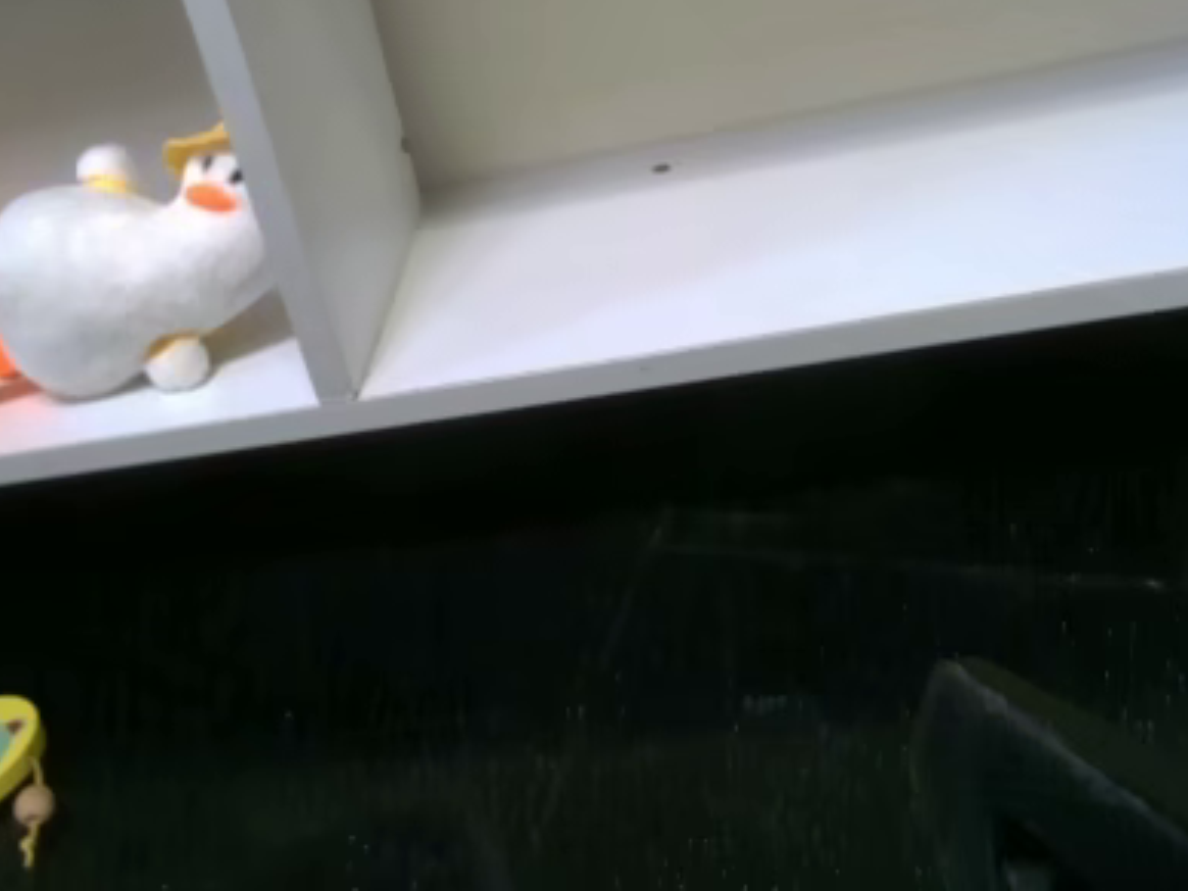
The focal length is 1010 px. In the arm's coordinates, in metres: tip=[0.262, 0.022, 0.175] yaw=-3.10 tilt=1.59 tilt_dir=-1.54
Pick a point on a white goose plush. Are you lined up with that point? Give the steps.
White goose plush: at (117, 277)
Going straight down, the gripper lands: below the image
Error right in the image ~ -0.132 m
Error up in the image ~ 0.239 m
Image right, in the arm's axes = (cos(yaw), sin(yaw)) = (cos(-3.10), sin(-3.10)) = (-0.999, -0.042)
Image up, in the arm's axes = (-sin(yaw), cos(yaw)) = (0.042, -0.999)
Move = error right * image right + error up * image up = -0.132 * (-0.999, -0.042) + 0.239 * (0.042, -0.999) = (0.142, -0.233) m
Goal = tip + move = (0.262, 0.022) + (0.142, -0.233) = (0.404, -0.211) m
Distance to move = sqrt(0.142**2 + (-0.233)**2) = 0.273 m
Lined up (within 0.02 m)? 0.273 >= 0.02, so no
